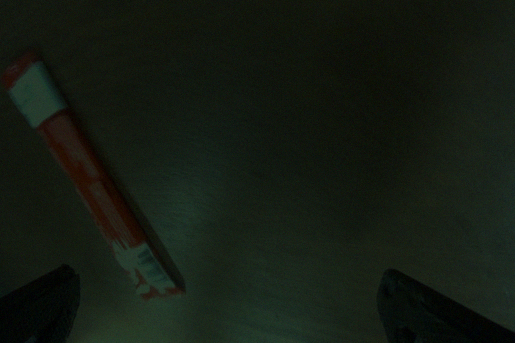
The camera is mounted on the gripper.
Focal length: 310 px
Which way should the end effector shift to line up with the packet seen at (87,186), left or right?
left
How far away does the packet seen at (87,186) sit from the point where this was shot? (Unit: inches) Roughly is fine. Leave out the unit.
7
